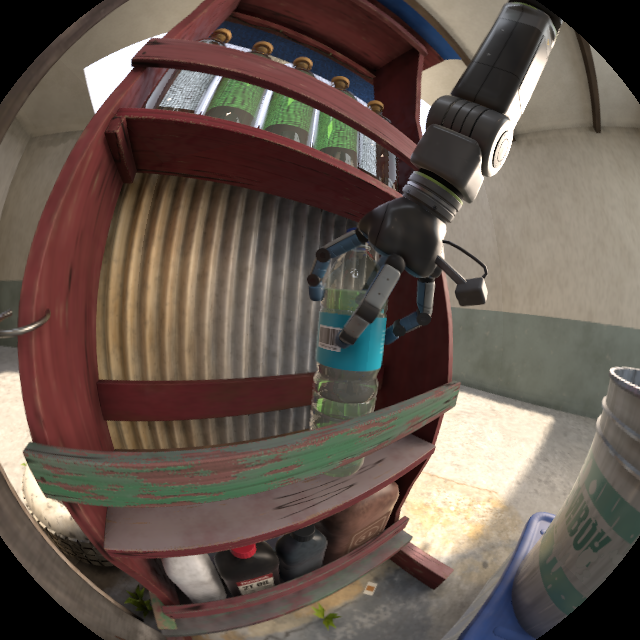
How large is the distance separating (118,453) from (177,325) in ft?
0.818

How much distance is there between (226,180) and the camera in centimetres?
29.2

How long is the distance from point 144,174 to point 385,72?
747 millimetres

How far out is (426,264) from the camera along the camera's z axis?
189 millimetres

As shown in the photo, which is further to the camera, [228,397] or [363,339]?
[228,397]

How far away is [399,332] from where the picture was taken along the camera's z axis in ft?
0.890

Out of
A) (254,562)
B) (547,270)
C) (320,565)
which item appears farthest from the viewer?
(547,270)

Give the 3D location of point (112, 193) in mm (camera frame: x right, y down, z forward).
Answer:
(-268, -163, 182)

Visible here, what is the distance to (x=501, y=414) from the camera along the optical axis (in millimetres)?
1222

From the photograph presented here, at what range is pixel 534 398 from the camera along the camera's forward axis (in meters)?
1.296

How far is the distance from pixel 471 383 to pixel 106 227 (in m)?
2.500

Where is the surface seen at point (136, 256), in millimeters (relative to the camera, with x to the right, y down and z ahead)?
(-272, -94, 261)

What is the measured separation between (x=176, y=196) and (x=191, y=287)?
15.5cm

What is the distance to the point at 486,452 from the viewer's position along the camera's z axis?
82.9 cm

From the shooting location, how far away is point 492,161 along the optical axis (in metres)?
0.134

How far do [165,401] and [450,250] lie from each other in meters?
2.536

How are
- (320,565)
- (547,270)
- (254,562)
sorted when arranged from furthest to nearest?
1. (547,270)
2. (320,565)
3. (254,562)

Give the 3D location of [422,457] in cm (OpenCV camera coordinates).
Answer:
(17.2, 23.1, 31.7)

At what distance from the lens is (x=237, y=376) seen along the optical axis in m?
0.374

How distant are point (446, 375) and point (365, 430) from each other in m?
0.220

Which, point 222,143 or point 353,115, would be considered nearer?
point 222,143

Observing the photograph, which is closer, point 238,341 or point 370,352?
point 370,352

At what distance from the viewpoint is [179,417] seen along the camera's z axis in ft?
0.832
